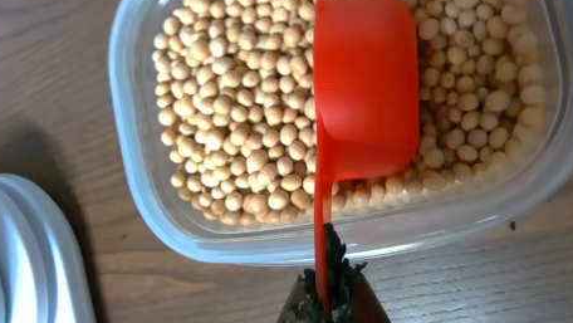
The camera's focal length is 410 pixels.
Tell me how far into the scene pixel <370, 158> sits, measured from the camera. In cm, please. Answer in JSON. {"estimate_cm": 12.2}
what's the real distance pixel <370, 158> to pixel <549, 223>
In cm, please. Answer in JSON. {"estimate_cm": 9.3}
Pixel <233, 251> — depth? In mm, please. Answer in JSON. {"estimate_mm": 141}
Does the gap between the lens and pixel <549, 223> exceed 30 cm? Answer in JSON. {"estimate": false}
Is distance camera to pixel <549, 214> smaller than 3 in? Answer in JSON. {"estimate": false}
